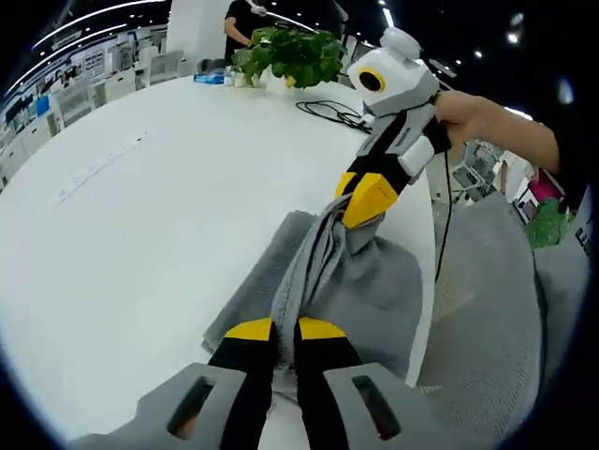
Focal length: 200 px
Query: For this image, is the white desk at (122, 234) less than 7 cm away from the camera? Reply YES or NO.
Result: NO
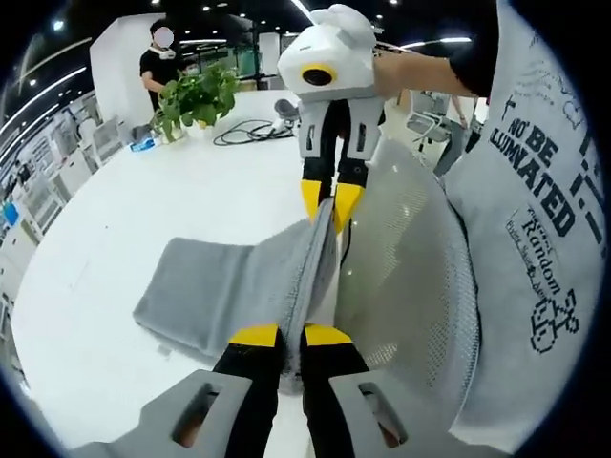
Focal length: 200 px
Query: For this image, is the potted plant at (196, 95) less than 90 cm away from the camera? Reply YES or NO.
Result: YES
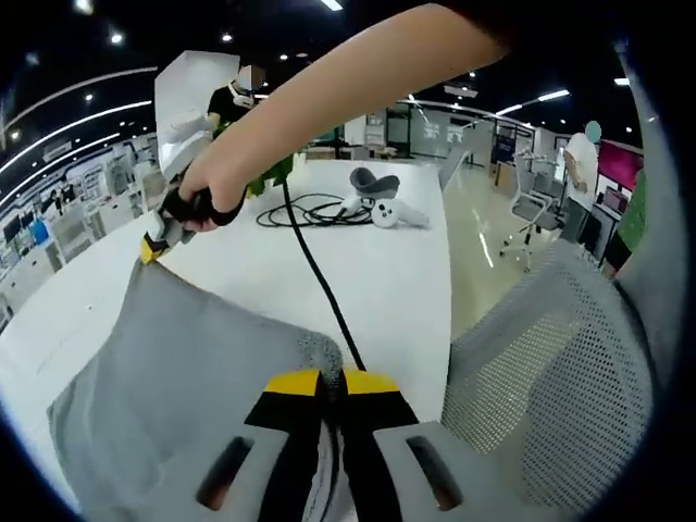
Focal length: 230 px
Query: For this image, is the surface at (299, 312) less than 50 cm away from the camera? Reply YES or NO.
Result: YES
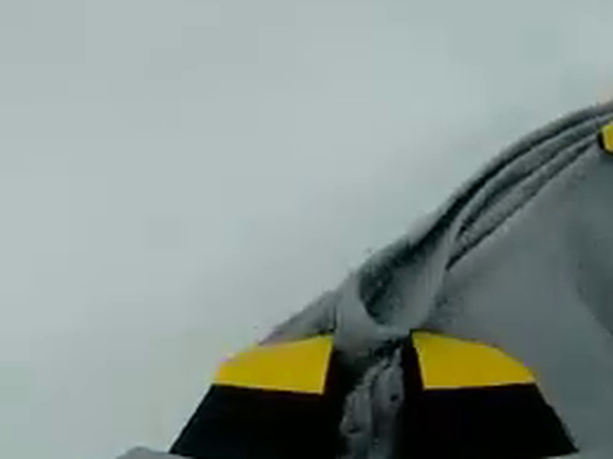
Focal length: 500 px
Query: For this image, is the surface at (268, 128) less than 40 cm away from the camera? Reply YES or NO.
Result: YES
